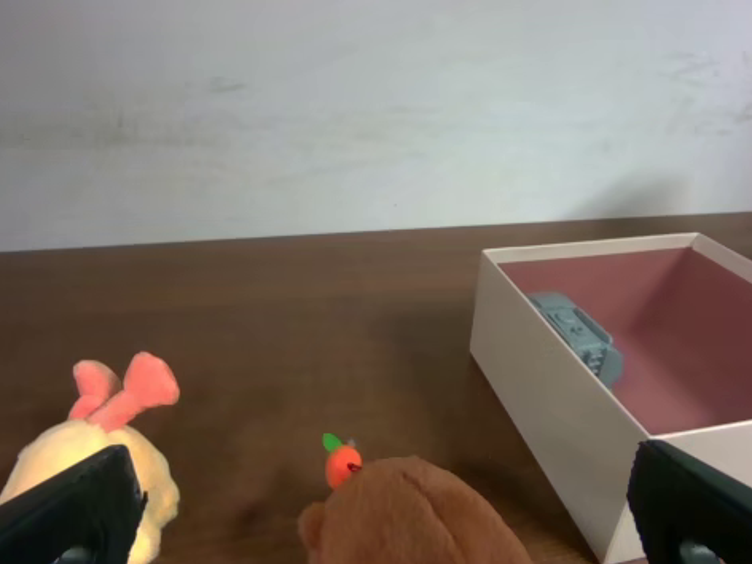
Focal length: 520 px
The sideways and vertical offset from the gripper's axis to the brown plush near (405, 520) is 0.6 cm to the right and 8.7 cm down.
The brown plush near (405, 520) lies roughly 10.6 cm from the fingertips.
